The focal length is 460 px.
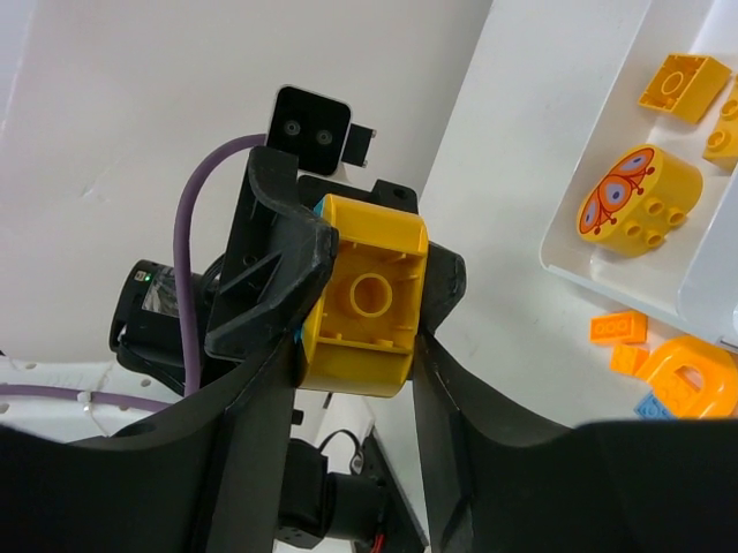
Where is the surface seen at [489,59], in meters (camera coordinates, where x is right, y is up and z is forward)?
(0.152, 0.284, 0.582)

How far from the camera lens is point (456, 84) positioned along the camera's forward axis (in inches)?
28.02

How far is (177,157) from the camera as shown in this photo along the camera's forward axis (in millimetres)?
637

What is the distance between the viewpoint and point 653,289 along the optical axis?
258 millimetres

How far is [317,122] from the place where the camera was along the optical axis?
25.2 centimetres

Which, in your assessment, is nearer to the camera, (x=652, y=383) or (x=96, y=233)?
(x=652, y=383)

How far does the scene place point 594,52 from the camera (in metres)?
0.377

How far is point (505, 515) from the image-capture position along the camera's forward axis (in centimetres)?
5.0

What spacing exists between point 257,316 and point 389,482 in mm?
397

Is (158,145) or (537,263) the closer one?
(537,263)

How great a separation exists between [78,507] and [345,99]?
2.292 ft

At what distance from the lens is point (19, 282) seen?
62.1 centimetres

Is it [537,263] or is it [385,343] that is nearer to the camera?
[385,343]

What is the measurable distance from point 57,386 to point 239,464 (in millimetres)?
320

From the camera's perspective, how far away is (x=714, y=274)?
7.96 inches

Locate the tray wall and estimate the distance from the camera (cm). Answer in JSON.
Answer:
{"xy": [554, 265], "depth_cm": 28.1}

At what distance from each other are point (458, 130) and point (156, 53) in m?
0.415

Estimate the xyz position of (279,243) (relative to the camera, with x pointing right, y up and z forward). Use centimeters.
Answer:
(-3.3, 1.3, 16.3)
